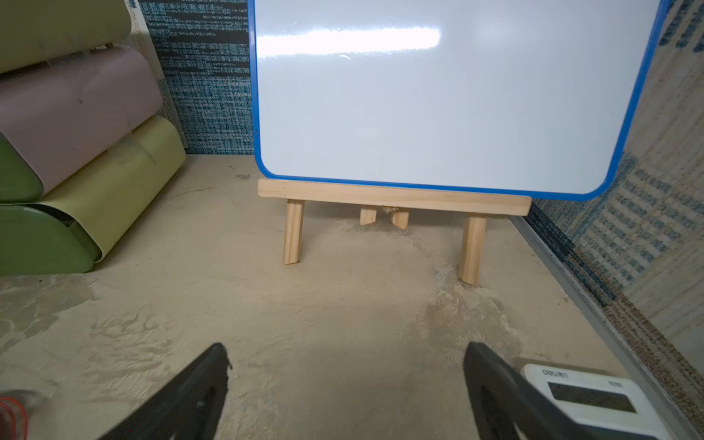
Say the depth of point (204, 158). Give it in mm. 427
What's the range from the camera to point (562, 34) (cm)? 18.0
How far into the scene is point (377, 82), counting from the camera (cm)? 19.7
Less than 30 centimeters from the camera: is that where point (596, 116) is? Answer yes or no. Yes.
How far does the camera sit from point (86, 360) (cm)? 18.8
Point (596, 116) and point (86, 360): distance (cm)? 43.1
